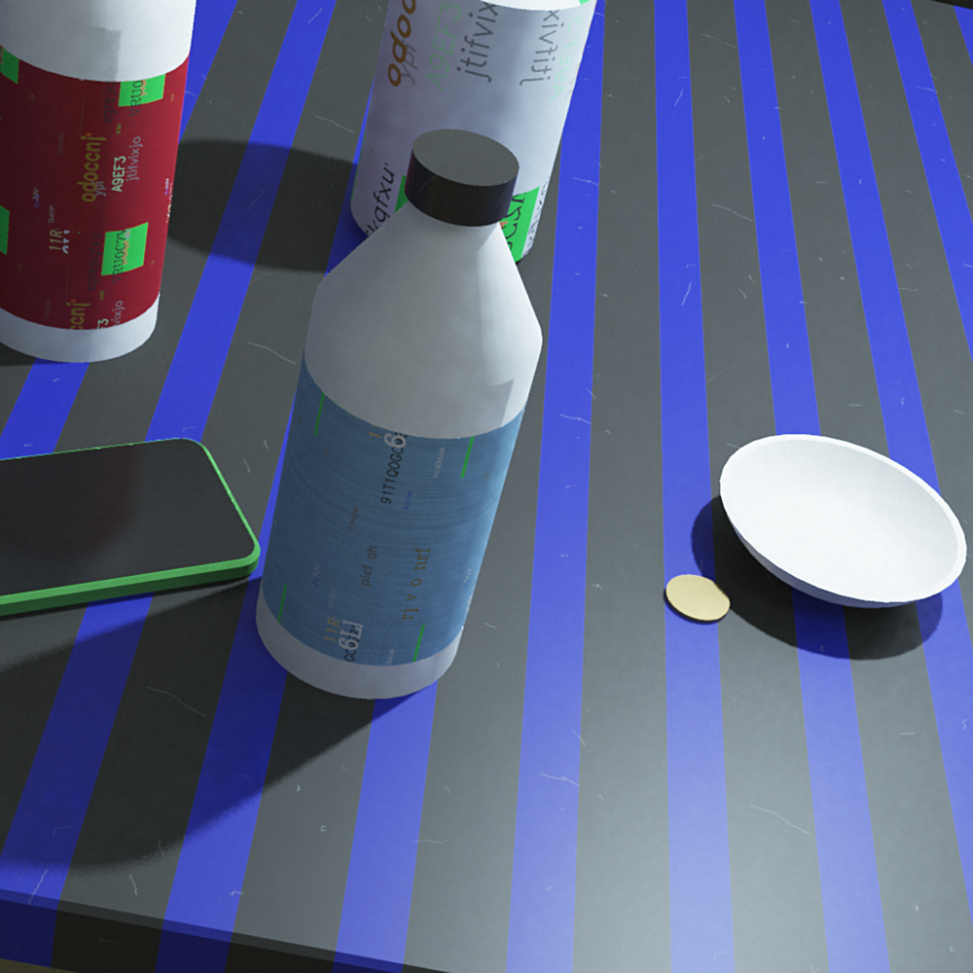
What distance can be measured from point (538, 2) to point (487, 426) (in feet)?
0.832

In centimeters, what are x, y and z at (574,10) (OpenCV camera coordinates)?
(3.5, -18.7, 74.1)

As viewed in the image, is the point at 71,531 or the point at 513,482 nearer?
the point at 71,531

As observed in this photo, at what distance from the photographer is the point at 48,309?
69.0cm

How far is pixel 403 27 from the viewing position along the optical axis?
0.752 m

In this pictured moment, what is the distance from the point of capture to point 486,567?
2.181 ft

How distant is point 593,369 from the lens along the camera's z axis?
2.545 ft

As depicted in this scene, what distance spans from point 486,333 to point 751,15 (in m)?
0.631

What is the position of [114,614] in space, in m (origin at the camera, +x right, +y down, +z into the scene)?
(-0.120, 0.041, 0.608)

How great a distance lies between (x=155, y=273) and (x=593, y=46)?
1.285ft

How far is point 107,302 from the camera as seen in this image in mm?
694

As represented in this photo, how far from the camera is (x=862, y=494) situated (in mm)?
731

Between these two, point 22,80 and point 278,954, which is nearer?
point 278,954

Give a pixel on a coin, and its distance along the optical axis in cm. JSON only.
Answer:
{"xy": [697, 598], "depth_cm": 67.3}

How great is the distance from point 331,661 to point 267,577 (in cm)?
3.5

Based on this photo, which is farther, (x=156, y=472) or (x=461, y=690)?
(x=156, y=472)

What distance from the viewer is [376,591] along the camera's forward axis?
1.880ft

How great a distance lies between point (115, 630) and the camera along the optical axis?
1.977ft
